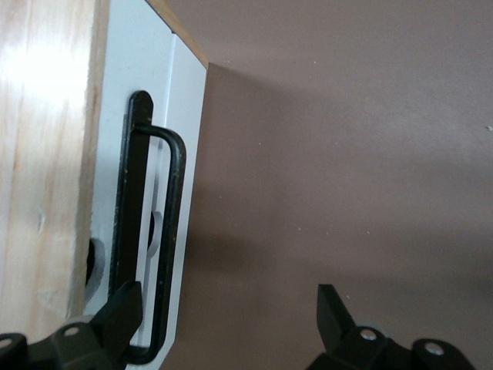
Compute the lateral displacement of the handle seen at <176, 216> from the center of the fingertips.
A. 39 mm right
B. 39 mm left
B.
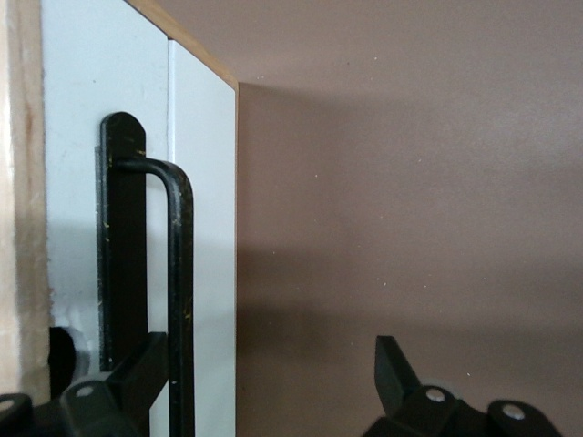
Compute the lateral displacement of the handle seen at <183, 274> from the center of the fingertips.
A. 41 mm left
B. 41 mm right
A.
